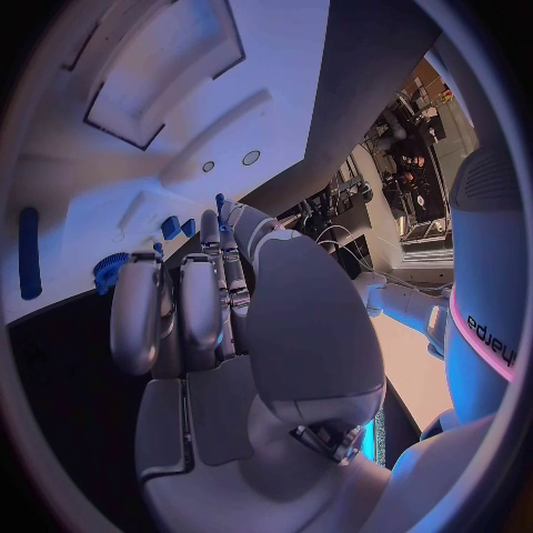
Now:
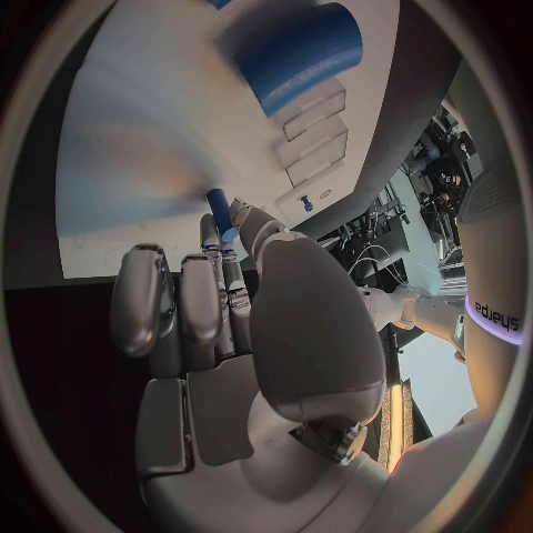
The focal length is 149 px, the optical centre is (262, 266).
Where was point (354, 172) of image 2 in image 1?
[302, 125]
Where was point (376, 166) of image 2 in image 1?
[338, 122]
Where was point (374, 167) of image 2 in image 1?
[335, 123]
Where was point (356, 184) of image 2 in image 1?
[310, 149]
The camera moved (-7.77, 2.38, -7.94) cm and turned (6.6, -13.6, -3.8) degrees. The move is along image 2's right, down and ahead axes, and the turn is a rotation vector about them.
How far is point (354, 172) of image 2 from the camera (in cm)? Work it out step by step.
In image 1: (302, 125)
Lens distortion: too large to triangulate
Depth ≈ 22.1 cm
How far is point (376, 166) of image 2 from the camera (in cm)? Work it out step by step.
In image 1: (338, 122)
Lens distortion: too large to triangulate
Depth ≈ 23.0 cm
